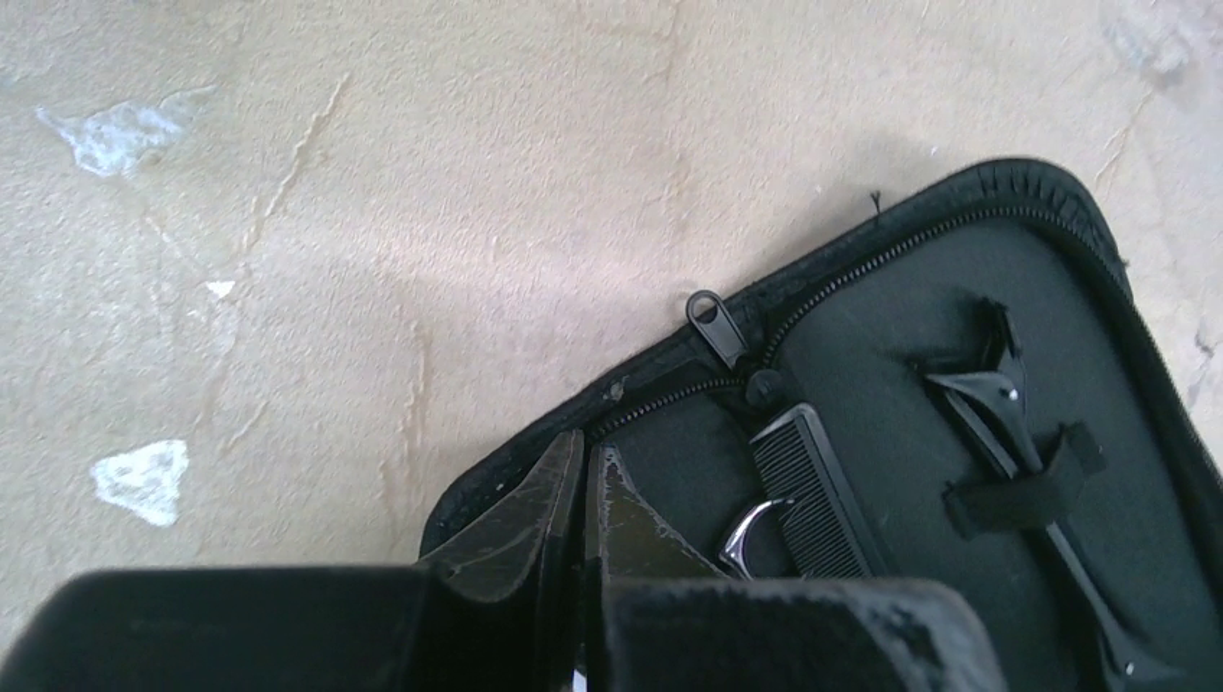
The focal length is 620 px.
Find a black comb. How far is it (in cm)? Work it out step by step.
Position in the image: (834, 551)
Endpoints: (783, 513), (848, 485)
Span in pixels = √((848 − 783)² + (513 − 485)²) = 71 px
True span ≈ 1.8 cm
Distance from the camera = focal length × true span ÷ span in pixels = 620 × 1.8 ÷ 71 = 15.7 cm
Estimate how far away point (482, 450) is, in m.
0.15
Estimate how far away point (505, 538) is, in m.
0.09
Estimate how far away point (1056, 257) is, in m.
0.17
